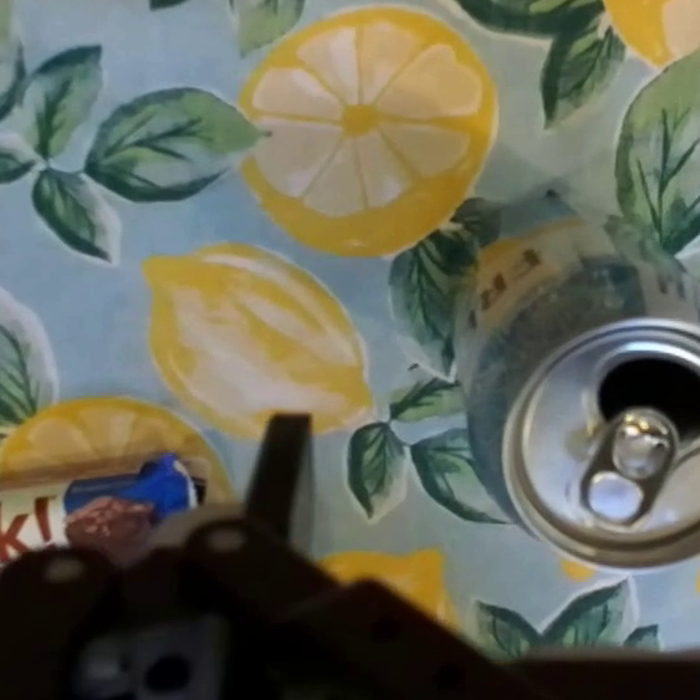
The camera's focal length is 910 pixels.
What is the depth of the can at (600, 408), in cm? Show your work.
Actual size ≈ 6.2 cm
Endpoints: (533, 533), (679, 264)
Size in pixels = √((679 - 533)² + (533 - 264)²) = 306 px
Distance = focal length · actual size / size in pixels = 910 · 6.2 / 306 = 18.4 cm
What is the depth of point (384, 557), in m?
0.32
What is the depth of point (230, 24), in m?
0.27
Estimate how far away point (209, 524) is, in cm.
11.7
